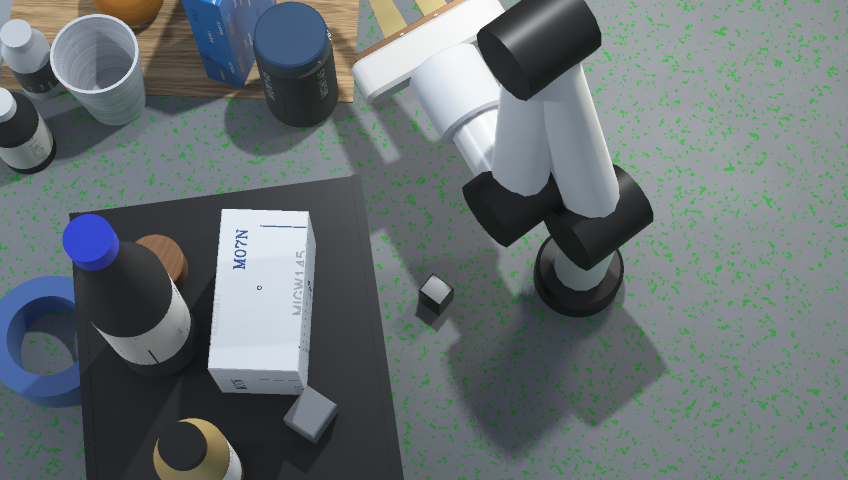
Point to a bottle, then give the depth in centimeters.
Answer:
[130, 298], 86.2 centimeters

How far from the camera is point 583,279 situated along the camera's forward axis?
1250 millimetres

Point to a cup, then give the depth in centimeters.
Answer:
(101, 65), 136.8 centimeters

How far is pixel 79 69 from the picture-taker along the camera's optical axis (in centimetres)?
134.5

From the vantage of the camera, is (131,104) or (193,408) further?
(131,104)

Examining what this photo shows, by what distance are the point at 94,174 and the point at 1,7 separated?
1.103 m

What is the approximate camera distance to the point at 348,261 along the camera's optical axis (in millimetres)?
1042

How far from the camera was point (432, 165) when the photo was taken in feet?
4.468

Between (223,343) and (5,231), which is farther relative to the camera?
(5,231)

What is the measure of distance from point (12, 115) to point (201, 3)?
210mm

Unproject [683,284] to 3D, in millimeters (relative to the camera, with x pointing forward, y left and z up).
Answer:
(1321, -253, -43)

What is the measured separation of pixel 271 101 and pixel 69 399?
1.128 ft

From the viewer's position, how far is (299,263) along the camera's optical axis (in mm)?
963

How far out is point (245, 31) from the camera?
1.330 meters

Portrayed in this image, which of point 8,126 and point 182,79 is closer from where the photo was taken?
point 8,126

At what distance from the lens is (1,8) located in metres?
2.331

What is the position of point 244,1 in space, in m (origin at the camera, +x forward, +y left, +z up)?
(1.294, 0.171, 0.227)

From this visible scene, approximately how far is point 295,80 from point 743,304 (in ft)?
1.578

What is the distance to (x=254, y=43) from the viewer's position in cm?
127.1
